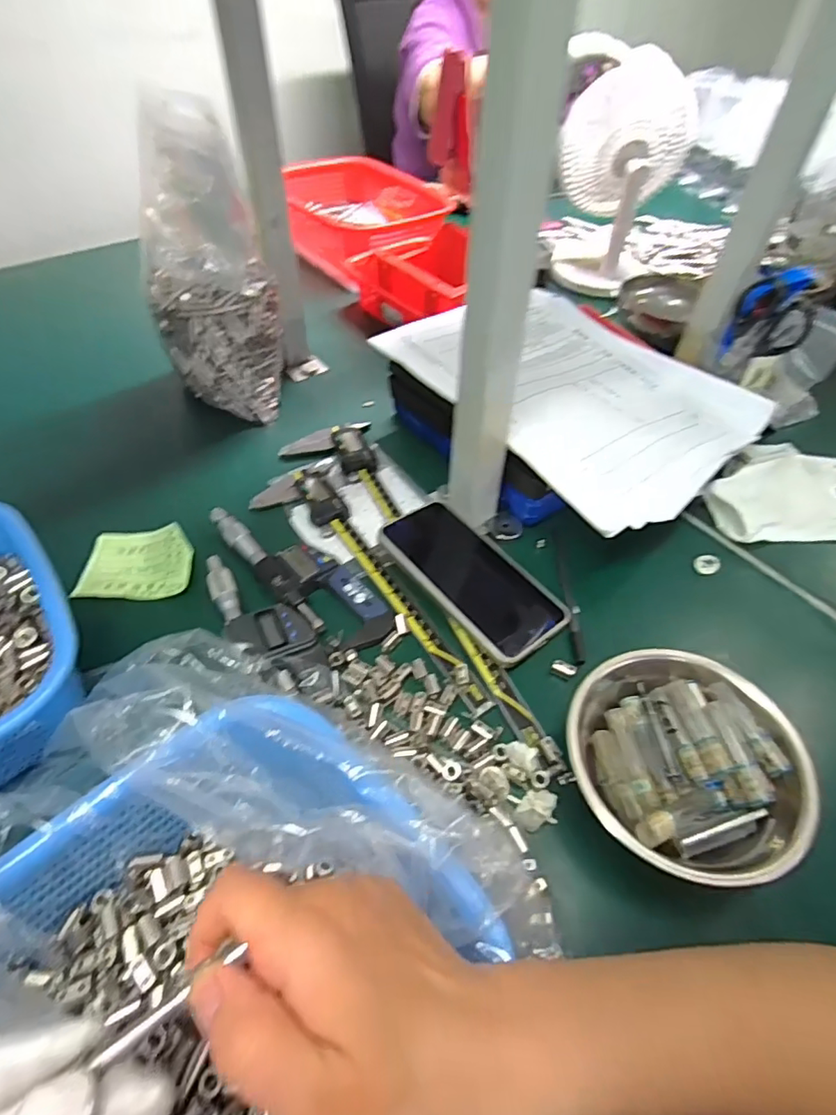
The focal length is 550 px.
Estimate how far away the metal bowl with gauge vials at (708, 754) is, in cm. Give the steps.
Edge pixels: (572, 769), (815, 769)
Actual span ~ 14.0 cm
Span in the image = 815 - 572 = 243 px
Depth = focal length * actual span / span in the image = 550 * 14.0 / 243 = 31.7 cm
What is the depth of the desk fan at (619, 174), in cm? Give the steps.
Edge pixels: (662, 49), (565, 288)
Actual span ~ 34.8 cm
Span in the image = sqrt((662 - 565)**2 + (288 - 49)**2) = 258 px
Depth = focal length * actual span / span in the image = 550 * 34.8 / 258 = 74.2 cm
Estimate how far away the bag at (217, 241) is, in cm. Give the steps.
Edge pixels: (146, 90), (252, 424)
Actual span ~ 32.3 cm
Span in the image = sqrt((252 - 146)**2 + (424 - 90)**2) = 350 px
Depth = focal length * actual span / span in the image = 550 * 32.3 / 350 = 50.8 cm
